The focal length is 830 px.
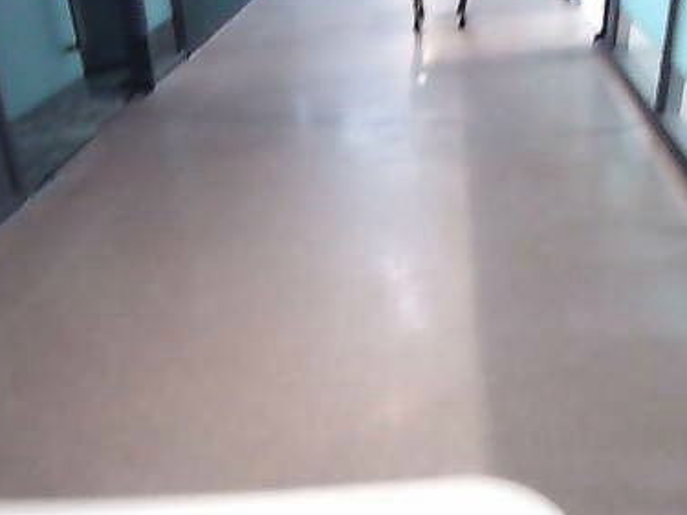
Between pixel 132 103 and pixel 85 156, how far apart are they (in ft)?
2.544

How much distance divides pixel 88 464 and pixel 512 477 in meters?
0.837

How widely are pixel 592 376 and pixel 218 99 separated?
2687 millimetres

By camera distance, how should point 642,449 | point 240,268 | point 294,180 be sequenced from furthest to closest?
point 294,180 → point 240,268 → point 642,449

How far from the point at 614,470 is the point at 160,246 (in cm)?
154.9

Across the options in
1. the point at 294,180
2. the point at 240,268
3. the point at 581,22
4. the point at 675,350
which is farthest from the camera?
the point at 581,22

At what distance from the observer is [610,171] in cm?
298.0

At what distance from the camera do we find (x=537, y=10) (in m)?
5.396

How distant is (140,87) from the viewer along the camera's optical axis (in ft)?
13.731

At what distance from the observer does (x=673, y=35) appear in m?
3.179

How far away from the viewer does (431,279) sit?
2310mm

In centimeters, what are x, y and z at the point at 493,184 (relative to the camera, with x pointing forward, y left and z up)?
(292.2, -51.7, 25.0)

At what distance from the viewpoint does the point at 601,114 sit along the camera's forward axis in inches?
139.73

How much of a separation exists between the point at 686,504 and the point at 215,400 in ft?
3.179

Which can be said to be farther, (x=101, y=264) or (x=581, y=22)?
(x=581, y=22)

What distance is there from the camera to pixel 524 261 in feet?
7.843

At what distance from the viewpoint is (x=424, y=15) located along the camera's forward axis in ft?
17.624

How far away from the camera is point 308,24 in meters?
5.422

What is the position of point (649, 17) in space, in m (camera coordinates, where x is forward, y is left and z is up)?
(3.525, -1.236, 0.964)

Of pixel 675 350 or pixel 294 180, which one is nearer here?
pixel 675 350

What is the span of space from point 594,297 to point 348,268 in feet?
2.201

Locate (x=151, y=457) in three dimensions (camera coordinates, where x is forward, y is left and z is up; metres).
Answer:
(1.654, 0.391, -0.405)

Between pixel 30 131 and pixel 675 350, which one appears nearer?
pixel 675 350
